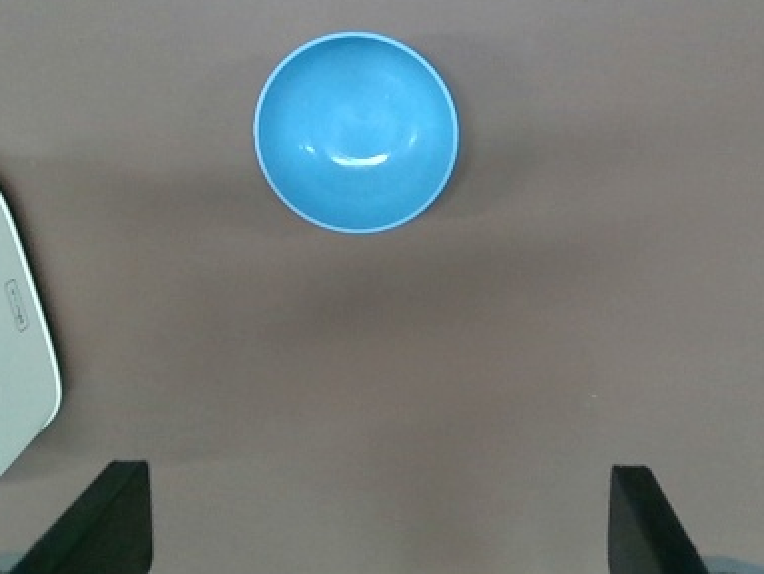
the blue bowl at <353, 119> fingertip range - 40.1 cm
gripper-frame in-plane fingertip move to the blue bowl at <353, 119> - left: 4.6 cm; up: 7.6 cm
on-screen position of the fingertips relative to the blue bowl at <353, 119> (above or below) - below
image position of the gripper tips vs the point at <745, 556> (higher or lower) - higher
